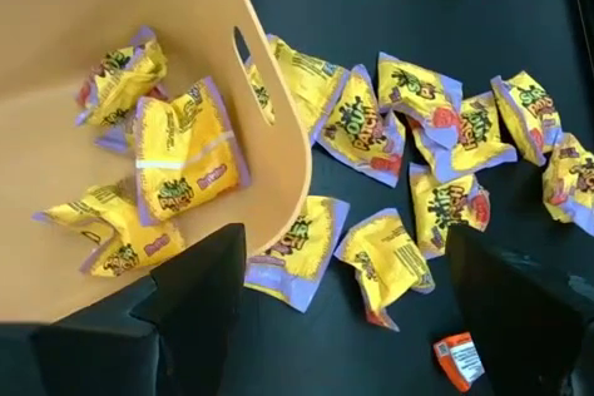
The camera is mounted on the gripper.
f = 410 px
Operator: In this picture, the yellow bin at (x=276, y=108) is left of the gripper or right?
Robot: left
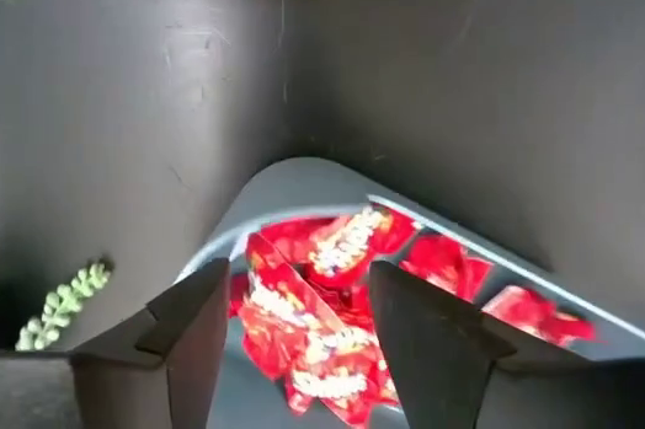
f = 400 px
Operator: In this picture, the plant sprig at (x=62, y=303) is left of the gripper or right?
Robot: left
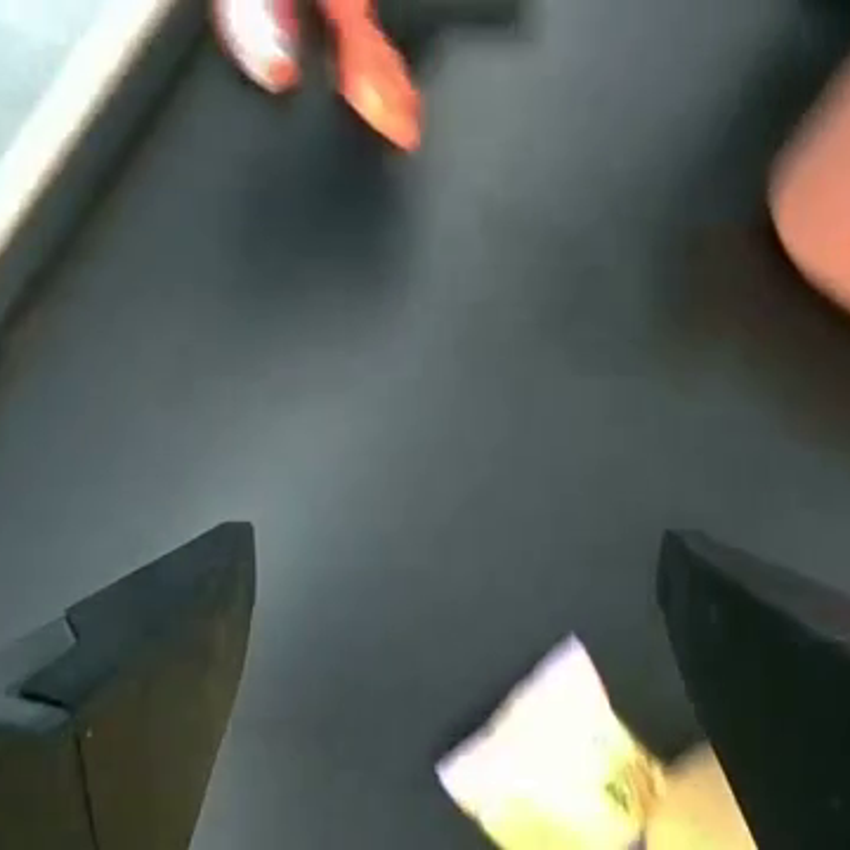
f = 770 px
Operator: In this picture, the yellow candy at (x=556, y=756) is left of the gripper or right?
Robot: right
